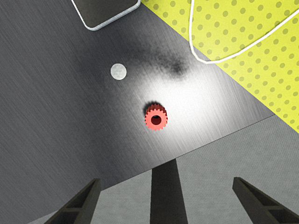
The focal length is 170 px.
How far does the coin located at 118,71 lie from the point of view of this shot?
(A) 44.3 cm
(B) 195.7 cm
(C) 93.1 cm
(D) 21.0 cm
(D)
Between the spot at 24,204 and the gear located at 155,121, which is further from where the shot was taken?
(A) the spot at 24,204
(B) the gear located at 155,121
(A)
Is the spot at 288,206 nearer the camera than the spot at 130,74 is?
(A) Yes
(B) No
(B)
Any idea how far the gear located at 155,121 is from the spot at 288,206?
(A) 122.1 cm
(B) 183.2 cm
(B)
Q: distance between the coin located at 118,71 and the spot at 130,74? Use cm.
1.5 cm.
